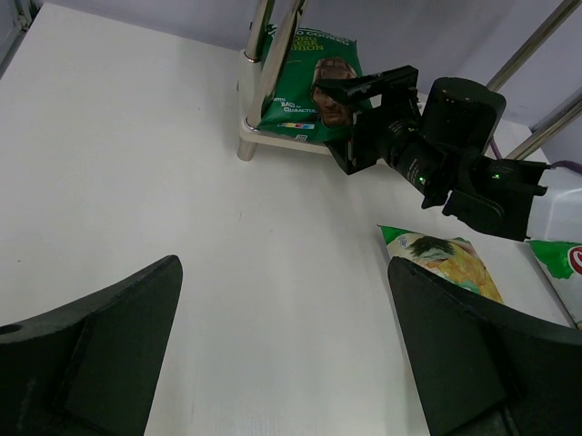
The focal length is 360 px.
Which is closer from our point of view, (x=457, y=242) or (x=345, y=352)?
(x=345, y=352)

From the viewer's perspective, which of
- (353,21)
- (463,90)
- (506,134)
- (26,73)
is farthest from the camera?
(506,134)

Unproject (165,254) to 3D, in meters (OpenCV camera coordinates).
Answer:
(-0.152, 0.040, 0.423)

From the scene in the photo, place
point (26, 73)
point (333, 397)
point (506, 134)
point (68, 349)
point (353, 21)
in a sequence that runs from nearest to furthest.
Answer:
point (68, 349), point (333, 397), point (26, 73), point (353, 21), point (506, 134)

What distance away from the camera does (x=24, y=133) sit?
446 millimetres

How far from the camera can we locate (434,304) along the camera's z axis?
4.18 inches

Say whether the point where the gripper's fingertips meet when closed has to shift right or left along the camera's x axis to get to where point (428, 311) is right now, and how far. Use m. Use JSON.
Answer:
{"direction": "right", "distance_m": 0.045}

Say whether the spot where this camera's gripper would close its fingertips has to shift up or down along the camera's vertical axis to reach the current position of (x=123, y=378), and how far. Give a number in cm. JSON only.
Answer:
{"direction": "down", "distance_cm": 2.4}

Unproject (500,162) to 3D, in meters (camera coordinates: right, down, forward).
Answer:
(0.216, -0.062, 0.365)

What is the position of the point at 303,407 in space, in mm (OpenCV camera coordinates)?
(12, 202, 382)

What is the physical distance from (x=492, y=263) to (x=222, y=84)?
1.835ft

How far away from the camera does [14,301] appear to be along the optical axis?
1.140 ft

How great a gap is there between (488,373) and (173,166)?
18.84 inches

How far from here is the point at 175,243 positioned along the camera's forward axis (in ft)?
1.426

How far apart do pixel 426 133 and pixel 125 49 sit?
0.515 meters

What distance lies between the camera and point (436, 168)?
0.366 meters

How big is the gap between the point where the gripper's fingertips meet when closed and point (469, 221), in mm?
273

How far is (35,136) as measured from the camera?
45.0 cm

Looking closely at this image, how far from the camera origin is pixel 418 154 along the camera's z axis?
384mm

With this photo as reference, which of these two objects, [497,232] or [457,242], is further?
[457,242]

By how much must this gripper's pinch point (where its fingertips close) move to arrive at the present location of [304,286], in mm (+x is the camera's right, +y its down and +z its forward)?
(17, 66, 312)

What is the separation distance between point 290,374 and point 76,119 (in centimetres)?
43.9

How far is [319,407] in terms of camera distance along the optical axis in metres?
0.387

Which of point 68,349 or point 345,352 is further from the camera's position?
point 345,352

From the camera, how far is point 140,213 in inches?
17.35

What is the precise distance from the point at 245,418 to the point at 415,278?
31.0 centimetres

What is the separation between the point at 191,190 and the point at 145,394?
39.5 cm
